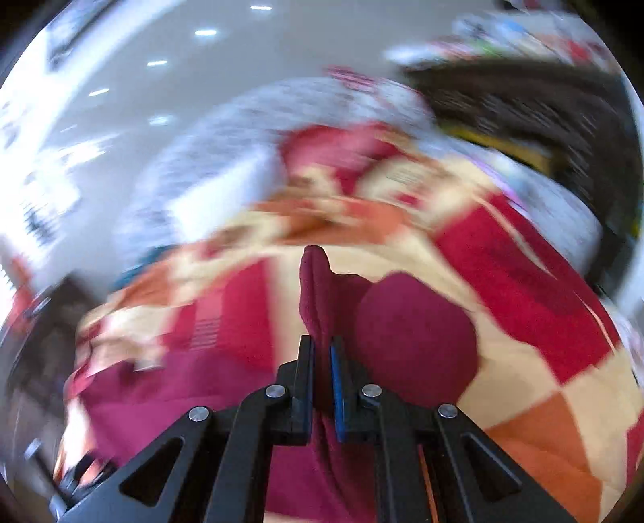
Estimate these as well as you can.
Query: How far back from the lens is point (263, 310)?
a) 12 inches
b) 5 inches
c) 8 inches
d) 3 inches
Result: a
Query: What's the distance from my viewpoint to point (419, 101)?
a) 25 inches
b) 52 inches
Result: a
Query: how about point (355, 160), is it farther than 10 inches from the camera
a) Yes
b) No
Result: a
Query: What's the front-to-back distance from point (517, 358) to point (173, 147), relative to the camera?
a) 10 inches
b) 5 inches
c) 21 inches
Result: c
